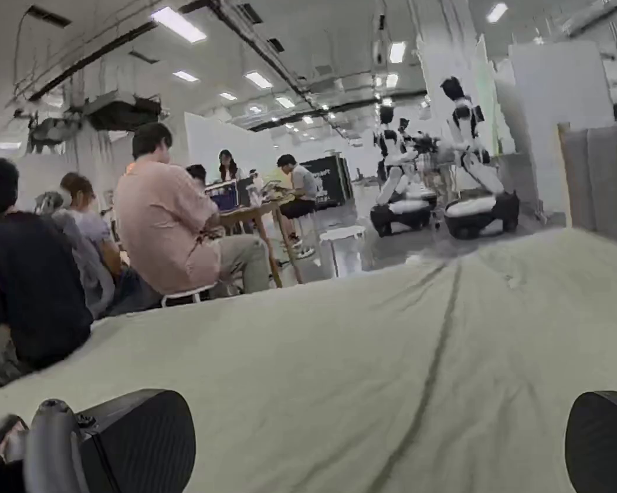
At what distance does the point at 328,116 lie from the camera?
7.90m

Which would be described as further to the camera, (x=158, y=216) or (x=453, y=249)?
(x=453, y=249)

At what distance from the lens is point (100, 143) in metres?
6.76

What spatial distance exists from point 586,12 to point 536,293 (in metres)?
8.76

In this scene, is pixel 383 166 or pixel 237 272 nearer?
pixel 237 272

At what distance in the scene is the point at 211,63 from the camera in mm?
7017

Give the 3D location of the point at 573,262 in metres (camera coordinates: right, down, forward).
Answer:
(0.656, 0.051, 0.652)

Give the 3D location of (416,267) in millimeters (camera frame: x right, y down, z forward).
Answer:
(333, 68, 995)

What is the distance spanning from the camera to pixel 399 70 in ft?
23.46

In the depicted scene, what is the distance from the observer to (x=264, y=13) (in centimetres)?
609.5

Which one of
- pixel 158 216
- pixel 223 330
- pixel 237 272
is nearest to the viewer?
pixel 223 330

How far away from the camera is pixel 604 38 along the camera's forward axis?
14.211 ft

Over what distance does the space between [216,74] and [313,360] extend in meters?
8.41

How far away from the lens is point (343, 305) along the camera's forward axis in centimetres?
85.4

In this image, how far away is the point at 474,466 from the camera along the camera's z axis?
0.921 ft

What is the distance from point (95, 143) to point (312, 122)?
5.31 metres

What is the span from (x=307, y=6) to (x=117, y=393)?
7.64 m

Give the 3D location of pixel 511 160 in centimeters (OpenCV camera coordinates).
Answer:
(219.5, -95.0, 309.4)

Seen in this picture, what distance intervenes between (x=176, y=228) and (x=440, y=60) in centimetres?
557.9

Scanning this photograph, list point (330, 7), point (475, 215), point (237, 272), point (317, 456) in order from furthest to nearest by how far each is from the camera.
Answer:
point (330, 7) → point (475, 215) → point (237, 272) → point (317, 456)

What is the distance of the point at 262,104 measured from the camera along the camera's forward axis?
8.12 m

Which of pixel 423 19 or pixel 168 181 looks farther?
pixel 423 19

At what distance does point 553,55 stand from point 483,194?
1.64m
